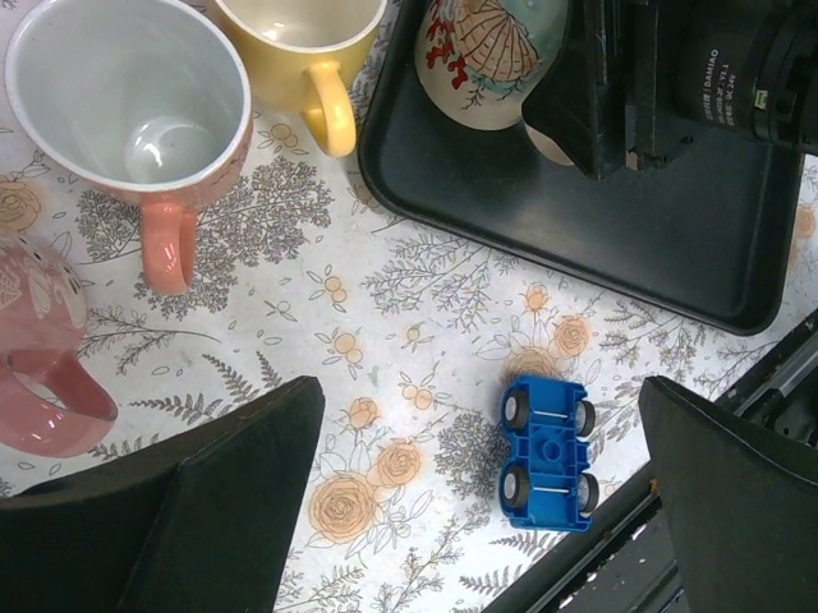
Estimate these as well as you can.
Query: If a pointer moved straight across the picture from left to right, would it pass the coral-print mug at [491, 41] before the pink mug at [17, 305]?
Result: No.
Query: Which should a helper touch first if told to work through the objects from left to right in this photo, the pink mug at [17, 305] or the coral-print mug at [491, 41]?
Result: The pink mug.
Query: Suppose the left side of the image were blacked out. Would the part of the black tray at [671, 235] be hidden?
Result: No.
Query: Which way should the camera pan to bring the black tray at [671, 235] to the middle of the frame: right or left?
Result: Right.
